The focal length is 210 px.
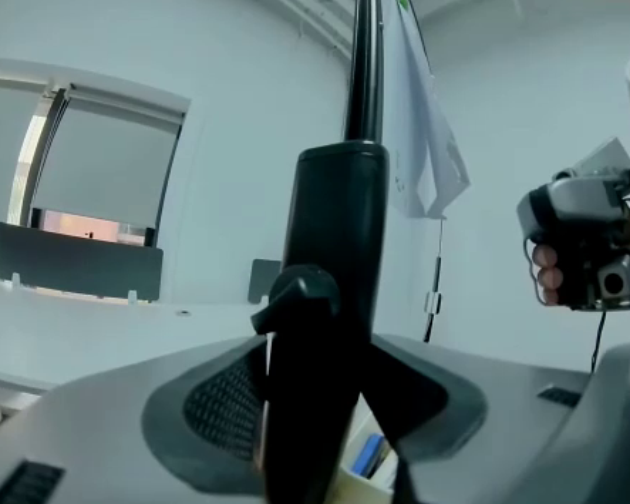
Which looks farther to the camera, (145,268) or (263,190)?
(263,190)

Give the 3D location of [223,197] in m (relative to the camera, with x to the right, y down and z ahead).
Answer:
(-0.485, -0.286, 1.062)

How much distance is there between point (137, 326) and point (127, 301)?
231mm

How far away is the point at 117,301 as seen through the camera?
2.296 ft

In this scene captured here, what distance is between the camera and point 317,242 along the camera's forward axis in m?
0.09

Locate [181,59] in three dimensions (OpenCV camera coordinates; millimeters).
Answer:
(-723, -1016, 765)

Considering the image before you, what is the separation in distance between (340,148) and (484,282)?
1.49 metres

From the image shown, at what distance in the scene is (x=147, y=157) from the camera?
2.825 ft

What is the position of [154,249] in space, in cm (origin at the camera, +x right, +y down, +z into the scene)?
(-68.0, 0.5, 78.6)

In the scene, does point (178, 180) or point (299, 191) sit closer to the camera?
point (299, 191)

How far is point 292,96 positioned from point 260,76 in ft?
0.81

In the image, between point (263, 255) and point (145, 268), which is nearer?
point (145, 268)

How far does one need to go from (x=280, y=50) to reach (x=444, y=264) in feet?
6.02

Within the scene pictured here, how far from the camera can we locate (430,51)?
1.33 metres

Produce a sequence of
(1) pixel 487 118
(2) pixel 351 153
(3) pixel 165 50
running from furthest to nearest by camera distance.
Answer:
(1) pixel 487 118, (3) pixel 165 50, (2) pixel 351 153

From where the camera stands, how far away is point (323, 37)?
50.80 inches

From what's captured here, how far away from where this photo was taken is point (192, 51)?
2.585ft

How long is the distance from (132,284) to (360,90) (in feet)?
3.38

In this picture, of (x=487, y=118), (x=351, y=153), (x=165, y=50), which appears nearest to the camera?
(x=351, y=153)

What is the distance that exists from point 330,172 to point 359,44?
8.9cm

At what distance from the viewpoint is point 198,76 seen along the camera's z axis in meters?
0.85

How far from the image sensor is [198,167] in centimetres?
96.0

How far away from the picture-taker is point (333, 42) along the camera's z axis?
51.35 inches
